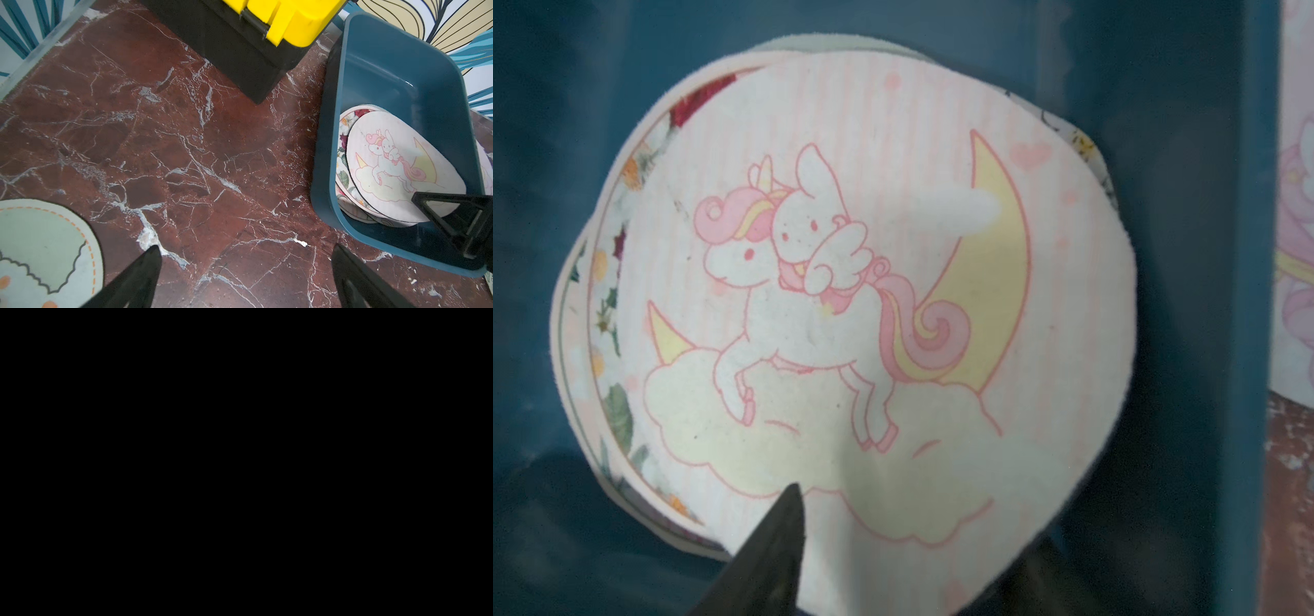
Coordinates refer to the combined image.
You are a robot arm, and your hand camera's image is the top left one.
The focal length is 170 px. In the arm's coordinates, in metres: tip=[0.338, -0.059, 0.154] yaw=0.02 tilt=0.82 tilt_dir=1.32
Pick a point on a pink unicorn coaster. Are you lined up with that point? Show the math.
Pink unicorn coaster: pixel (394, 165)
Where the gripper would land, going straight down: (216, 228)
Error right in the image ~ 0.285 m
Error up in the image ~ 0.088 m
Image right, in the arm's axes = (cos(yaw), sin(yaw)) = (cos(0.02), sin(0.02)) = (1.000, 0.020)
Image up, in the arm's axes = (-sin(yaw), cos(yaw)) = (-0.020, 1.000)
Move = error right * image right + error up * image up = 0.285 * (1.000, 0.020) + 0.088 * (-0.020, 1.000) = (0.283, 0.094) m
Goal = tip + move = (0.338, -0.059) + (0.283, 0.094) = (0.621, 0.035) m
Length of the move = sqrt(0.283**2 + 0.094**2) = 0.298 m
Lined up (within 0.02 m)? 0.298 >= 0.02, so no
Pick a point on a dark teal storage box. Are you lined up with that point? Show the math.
Dark teal storage box: pixel (373, 80)
Where the gripper would land, going straight down: (216, 228)
Error right in the image ~ 0.306 m
Error up in the image ~ 0.263 m
Image right, in the arm's axes = (cos(yaw), sin(yaw)) = (cos(0.02), sin(0.02)) = (1.000, 0.020)
Image up, in the arm's axes = (-sin(yaw), cos(yaw)) = (-0.020, 1.000)
Move = error right * image right + error up * image up = 0.306 * (1.000, 0.020) + 0.263 * (-0.020, 1.000) = (0.301, 0.269) m
Goal = tip + move = (0.338, -0.059) + (0.301, 0.269) = (0.639, 0.210) m
Length of the move = sqrt(0.301**2 + 0.269**2) = 0.404 m
Lined up (within 0.02 m)? 0.404 >= 0.02, so no
